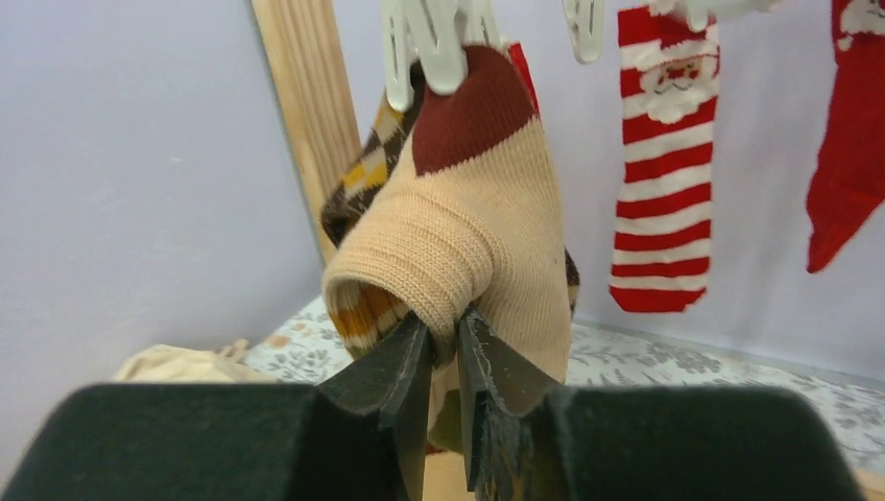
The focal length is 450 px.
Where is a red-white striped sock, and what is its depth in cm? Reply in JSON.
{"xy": [668, 54], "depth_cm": 28.7}
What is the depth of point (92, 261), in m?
0.506
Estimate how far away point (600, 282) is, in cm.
60.3
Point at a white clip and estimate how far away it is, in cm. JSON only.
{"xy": [584, 21], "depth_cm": 26.2}
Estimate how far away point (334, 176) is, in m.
0.291
